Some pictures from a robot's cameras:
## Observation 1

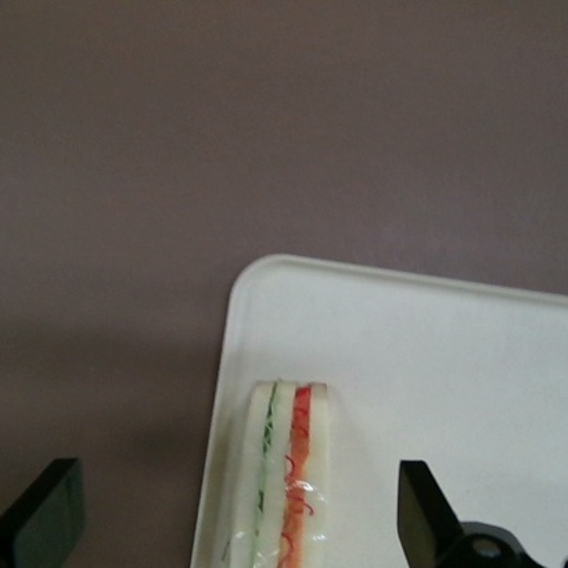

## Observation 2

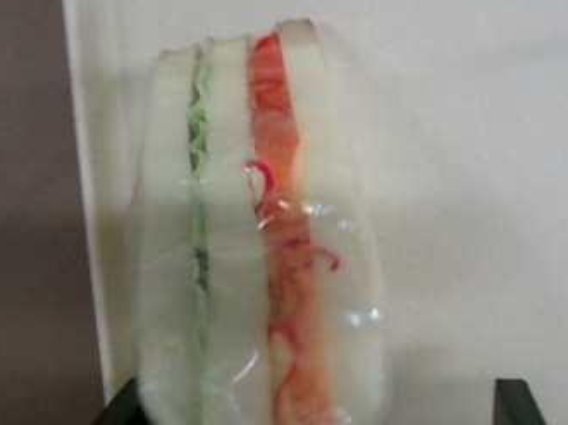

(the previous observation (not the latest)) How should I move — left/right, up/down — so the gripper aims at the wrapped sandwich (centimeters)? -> Right: 1.0 cm, then down: 8.5 cm
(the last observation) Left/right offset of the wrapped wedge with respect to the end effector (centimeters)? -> Left: 1.2 cm
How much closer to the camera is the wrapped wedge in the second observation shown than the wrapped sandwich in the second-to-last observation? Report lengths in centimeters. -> 17.1 cm
